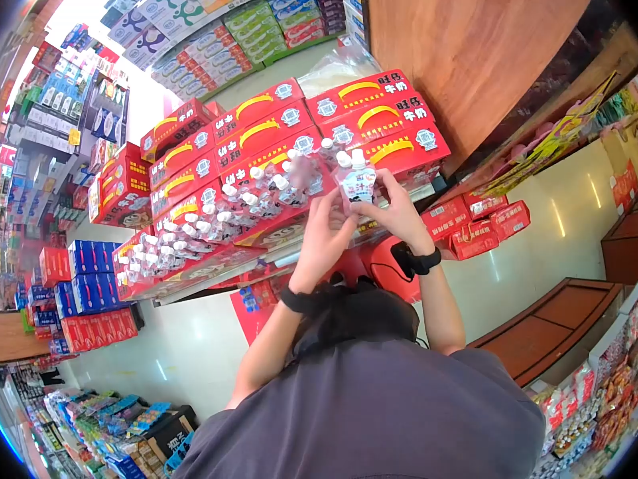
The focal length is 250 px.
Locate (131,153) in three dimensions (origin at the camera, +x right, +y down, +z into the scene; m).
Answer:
(-0.659, -0.297, 0.629)

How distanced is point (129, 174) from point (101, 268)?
1.466 m

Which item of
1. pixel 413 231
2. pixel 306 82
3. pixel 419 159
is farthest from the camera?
pixel 306 82

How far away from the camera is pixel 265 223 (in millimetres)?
542

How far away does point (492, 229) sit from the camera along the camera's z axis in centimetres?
105.9

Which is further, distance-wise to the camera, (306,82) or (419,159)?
(306,82)

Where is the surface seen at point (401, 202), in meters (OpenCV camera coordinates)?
(0.133, -0.060, 0.379)

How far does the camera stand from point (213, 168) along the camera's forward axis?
0.588 meters

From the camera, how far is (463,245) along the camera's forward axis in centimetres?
108.2

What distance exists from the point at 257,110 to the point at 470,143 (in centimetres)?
54.3

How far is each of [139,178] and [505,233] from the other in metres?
1.665

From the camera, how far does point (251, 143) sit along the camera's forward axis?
567 mm

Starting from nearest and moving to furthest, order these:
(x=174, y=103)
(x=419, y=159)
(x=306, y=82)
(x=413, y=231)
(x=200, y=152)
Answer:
(x=413, y=231), (x=419, y=159), (x=200, y=152), (x=306, y=82), (x=174, y=103)

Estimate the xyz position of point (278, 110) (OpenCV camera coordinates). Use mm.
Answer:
(-105, -330, 559)

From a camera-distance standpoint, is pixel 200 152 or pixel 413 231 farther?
pixel 200 152

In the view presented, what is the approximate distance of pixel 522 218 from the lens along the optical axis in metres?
1.005

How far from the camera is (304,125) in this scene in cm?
54.0

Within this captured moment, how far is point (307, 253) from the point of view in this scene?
385mm

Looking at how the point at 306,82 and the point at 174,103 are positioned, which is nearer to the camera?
the point at 306,82

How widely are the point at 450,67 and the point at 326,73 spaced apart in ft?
1.533

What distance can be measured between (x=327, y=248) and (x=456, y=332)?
10.93 inches

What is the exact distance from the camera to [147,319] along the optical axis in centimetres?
347.0

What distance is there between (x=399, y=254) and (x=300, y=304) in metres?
0.204
